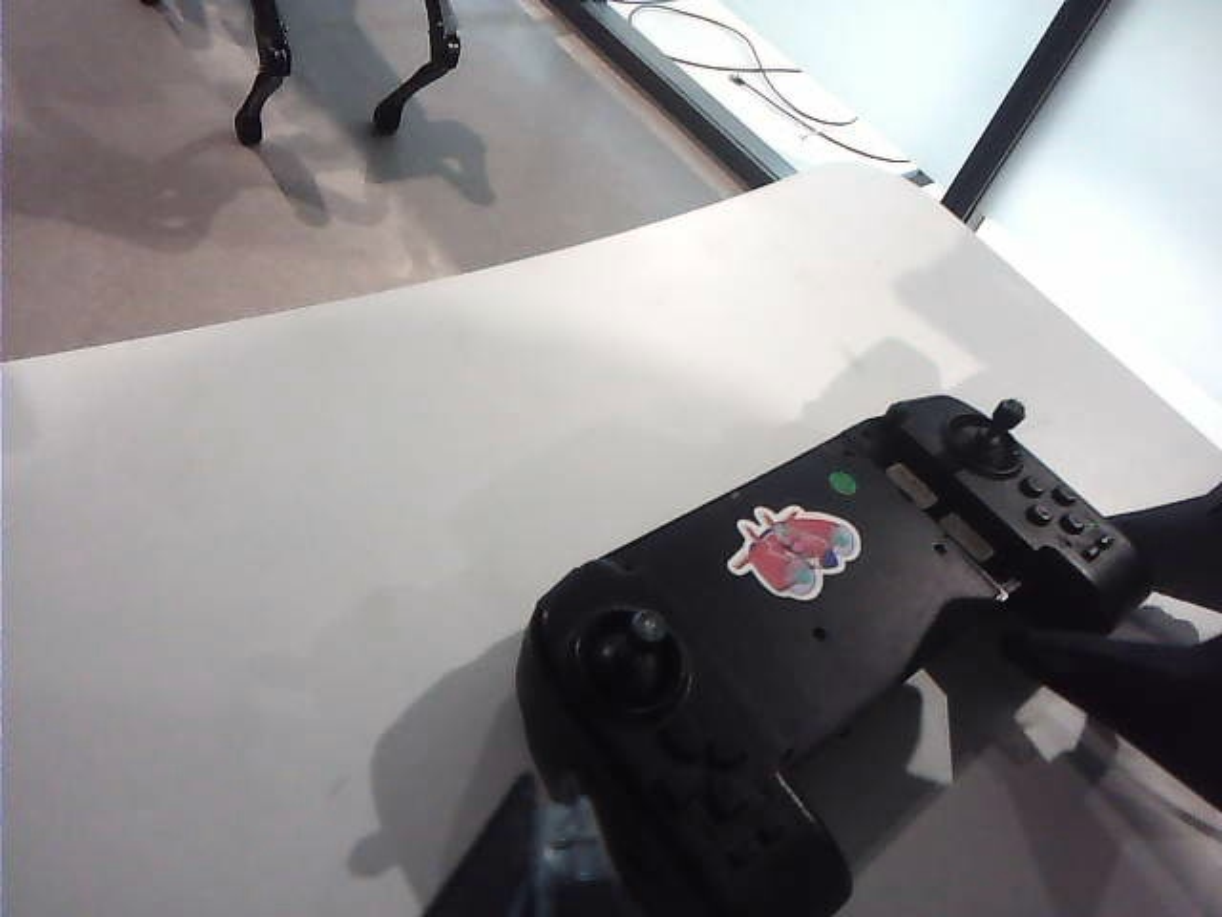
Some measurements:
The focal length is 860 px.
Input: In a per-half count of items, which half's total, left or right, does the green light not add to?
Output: Left.
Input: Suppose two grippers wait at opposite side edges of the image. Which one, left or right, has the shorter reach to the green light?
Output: Right.
